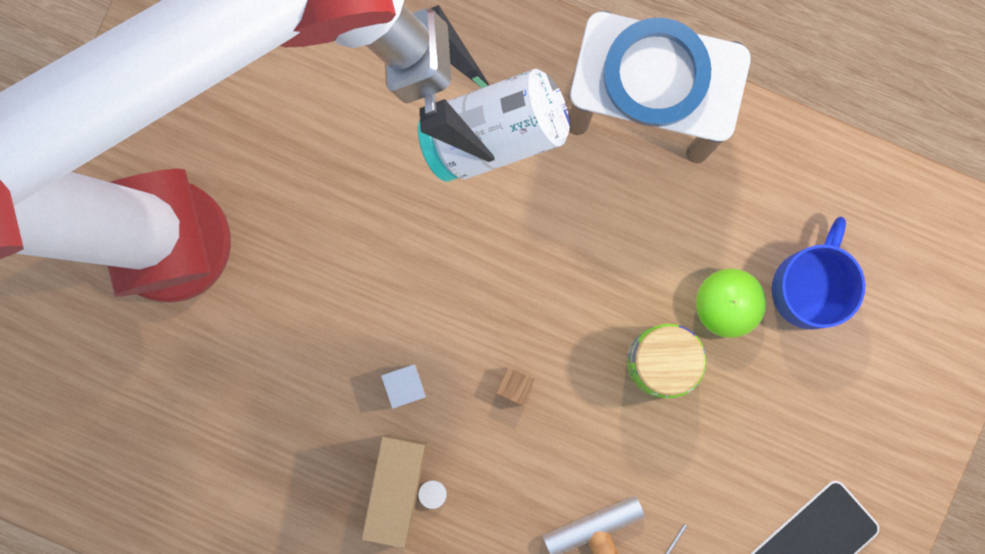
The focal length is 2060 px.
Along the camera's viewing axis, the jar near (666,361) is 2.15 metres out.
From the viewpoint of this photo, the box near (394,491) is 2.15 metres away.
Going straight from the box near (394,491) to the point at (638,14) covers 1.13 metres.
Looking at the point at (638,14) and the cube near (515,386), what sits nearer the lens is the cube near (515,386).
The estimated depth of the point at (793,525) from the camera is 2.24 metres.
The point at (16,261) sits 2.26 metres from the camera.
The z-distance from the camera to the point at (225,88) is 2.27 metres.
